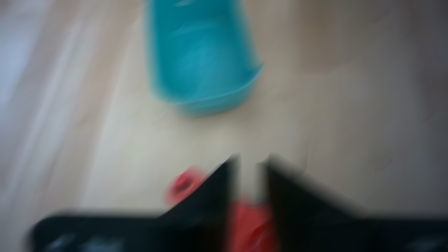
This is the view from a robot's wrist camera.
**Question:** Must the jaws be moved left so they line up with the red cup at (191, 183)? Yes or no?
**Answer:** yes

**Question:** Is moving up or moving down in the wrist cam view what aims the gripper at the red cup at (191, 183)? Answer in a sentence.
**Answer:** As shown by the wrist cam, the gripper reaches the red cup at (191, 183) in aim by moving down.

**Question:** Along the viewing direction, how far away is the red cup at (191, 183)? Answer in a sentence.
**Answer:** From the viewpoint of this photo, the red cup at (191, 183) is 190 millimetres away.

